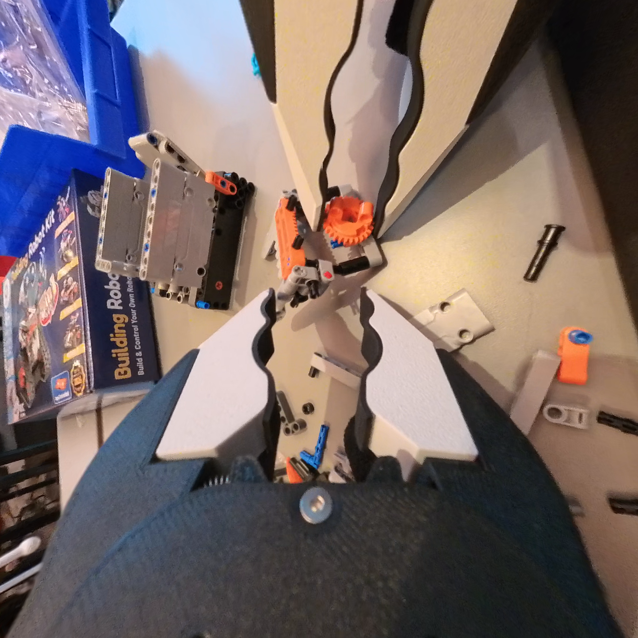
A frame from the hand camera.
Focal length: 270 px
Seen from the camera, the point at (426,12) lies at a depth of 7.9 cm.
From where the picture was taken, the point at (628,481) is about 10.5 cm away.
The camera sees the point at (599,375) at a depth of 11.0 cm.
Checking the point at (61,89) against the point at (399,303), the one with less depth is the point at (399,303).
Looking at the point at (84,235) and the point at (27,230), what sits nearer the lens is the point at (84,235).
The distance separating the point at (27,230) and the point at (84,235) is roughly 17.0 cm.
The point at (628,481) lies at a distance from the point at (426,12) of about 18.0 cm.
